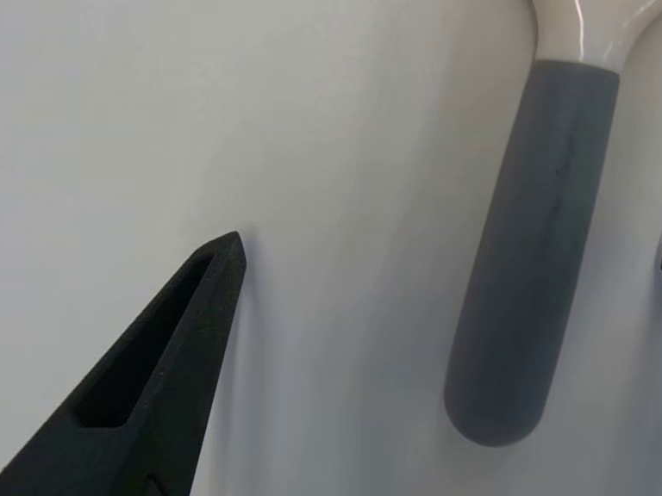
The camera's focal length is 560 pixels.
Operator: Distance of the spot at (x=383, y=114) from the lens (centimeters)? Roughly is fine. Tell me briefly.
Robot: Looks like 12cm.
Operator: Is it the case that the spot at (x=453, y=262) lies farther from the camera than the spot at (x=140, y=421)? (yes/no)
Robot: Yes
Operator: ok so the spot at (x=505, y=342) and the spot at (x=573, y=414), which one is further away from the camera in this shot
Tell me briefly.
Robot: Probably the spot at (x=573, y=414).
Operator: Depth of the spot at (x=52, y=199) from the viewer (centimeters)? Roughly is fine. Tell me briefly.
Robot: Roughly 14cm from the viewpoint.
